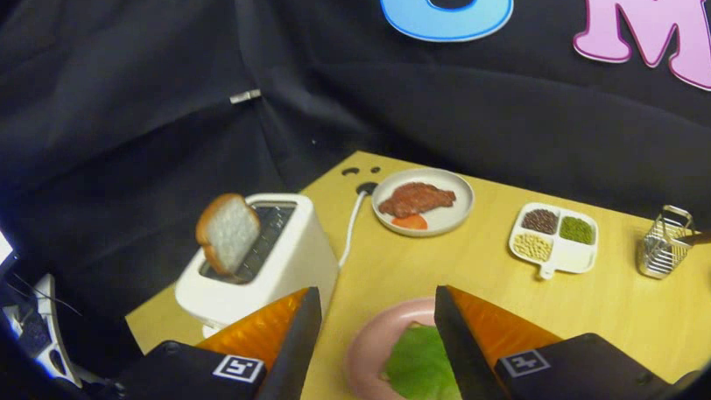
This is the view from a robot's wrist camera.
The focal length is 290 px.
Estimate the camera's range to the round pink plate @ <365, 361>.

29.8 cm

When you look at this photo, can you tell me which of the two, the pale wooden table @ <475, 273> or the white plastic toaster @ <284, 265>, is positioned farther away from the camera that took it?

the pale wooden table

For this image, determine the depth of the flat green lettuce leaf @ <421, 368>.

27.5 cm

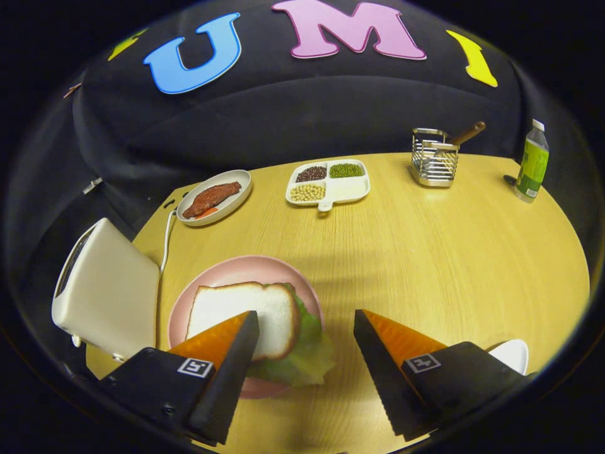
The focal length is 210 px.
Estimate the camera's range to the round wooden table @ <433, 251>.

23.0 cm

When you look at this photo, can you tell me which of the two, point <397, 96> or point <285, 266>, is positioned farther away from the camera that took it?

point <397, 96>

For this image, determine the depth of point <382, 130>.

45.0 cm

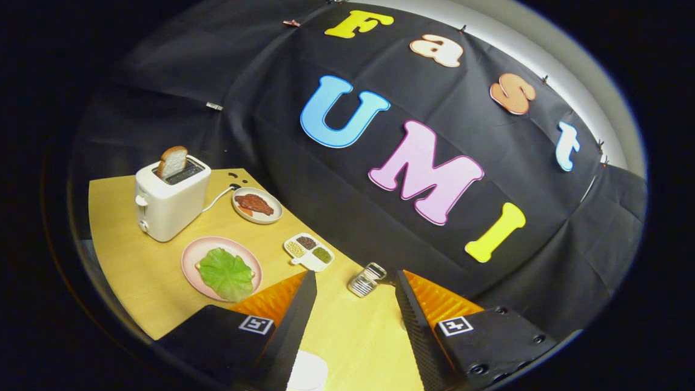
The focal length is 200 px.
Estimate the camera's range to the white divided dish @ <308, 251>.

62.8 cm

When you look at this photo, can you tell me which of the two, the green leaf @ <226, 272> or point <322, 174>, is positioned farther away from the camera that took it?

point <322, 174>

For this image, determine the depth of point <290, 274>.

50.7 cm

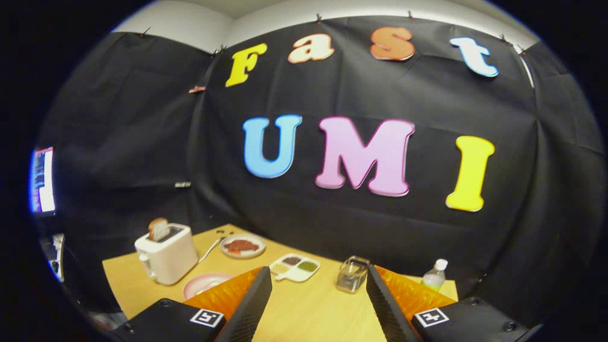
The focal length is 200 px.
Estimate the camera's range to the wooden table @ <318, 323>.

34.1 cm

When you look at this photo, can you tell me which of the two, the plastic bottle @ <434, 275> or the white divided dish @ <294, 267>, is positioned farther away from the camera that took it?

the white divided dish

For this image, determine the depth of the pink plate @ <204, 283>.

45.5 cm

